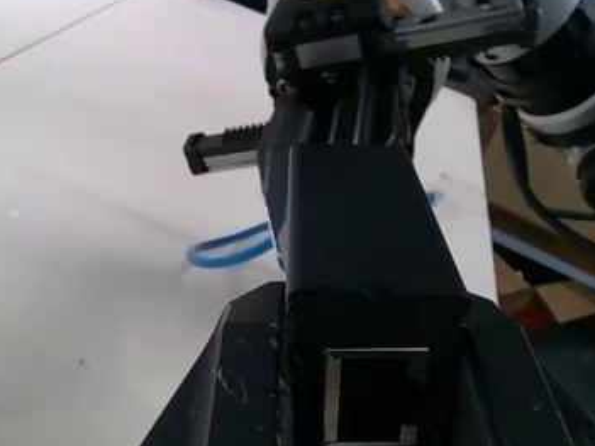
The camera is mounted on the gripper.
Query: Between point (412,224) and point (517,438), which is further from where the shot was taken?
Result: Point (412,224).
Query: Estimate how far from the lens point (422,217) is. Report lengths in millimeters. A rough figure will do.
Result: Approx. 93mm.
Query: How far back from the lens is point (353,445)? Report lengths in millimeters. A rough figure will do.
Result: Approx. 77mm.
